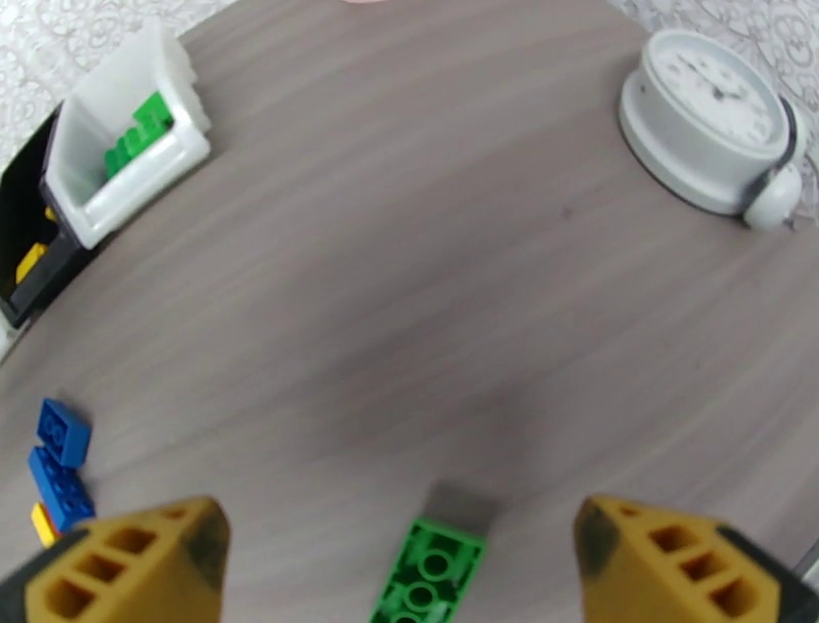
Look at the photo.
After trading the spots of the green brick near (x=439, y=558) and the blue brick near (x=70, y=494), which way would the blue brick near (x=70, y=494) have moved in the picture, left or right?
right
Looking through the wrist camera, on which side of the gripper would you not find the blue brick near (x=70, y=494): left or right?
right
